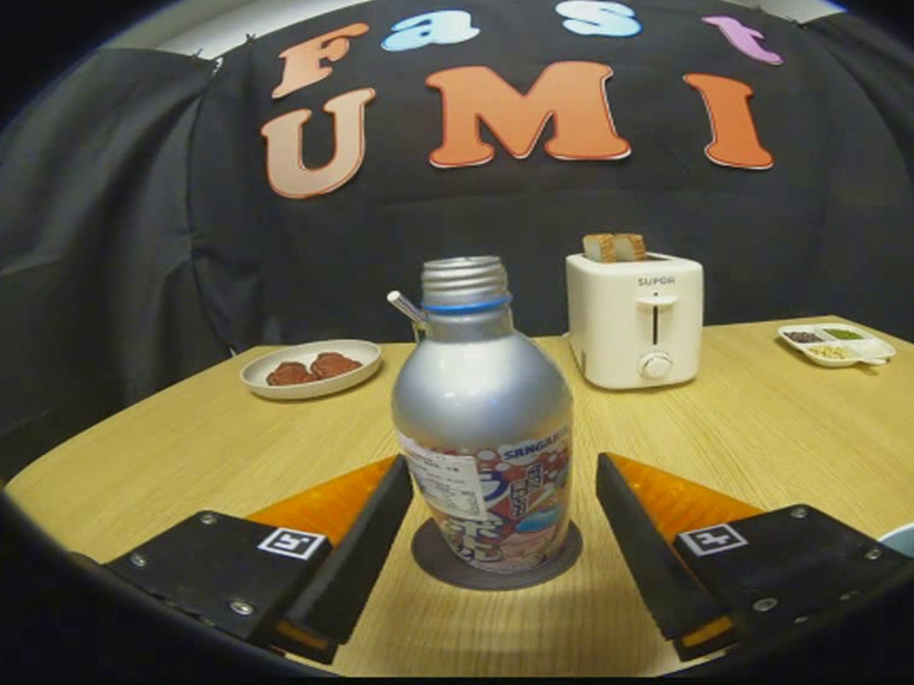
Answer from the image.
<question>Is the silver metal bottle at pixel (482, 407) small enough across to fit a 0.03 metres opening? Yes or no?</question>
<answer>No</answer>
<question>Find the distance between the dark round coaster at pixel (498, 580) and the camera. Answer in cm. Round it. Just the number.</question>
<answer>16</answer>
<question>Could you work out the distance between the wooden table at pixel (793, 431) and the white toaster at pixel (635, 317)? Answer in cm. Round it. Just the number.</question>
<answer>21</answer>
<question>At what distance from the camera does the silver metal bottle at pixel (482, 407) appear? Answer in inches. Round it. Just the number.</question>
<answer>5</answer>
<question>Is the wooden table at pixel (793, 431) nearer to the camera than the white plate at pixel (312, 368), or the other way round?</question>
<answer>wooden table</answer>
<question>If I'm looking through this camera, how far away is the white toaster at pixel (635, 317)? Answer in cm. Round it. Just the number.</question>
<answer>38</answer>
